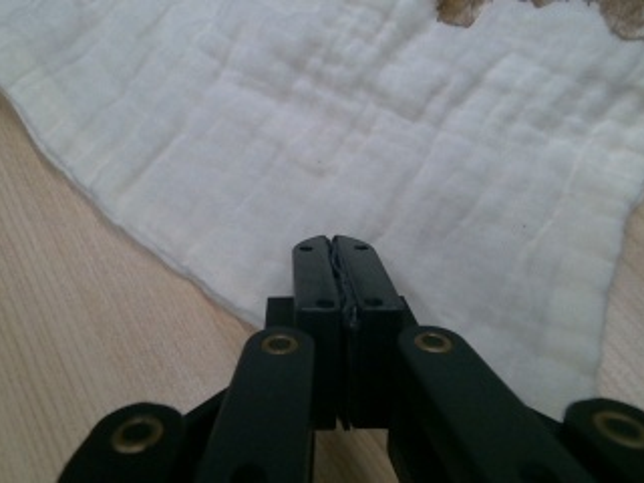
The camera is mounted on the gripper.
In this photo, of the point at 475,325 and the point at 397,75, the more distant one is the point at 397,75.
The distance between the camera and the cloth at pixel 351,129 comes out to 13.3 cm.
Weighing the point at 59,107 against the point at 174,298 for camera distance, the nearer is the point at 174,298.
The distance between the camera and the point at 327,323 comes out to 7.3 cm.
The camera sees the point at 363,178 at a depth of 12.7 cm.
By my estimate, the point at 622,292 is 11.2 cm from the camera.
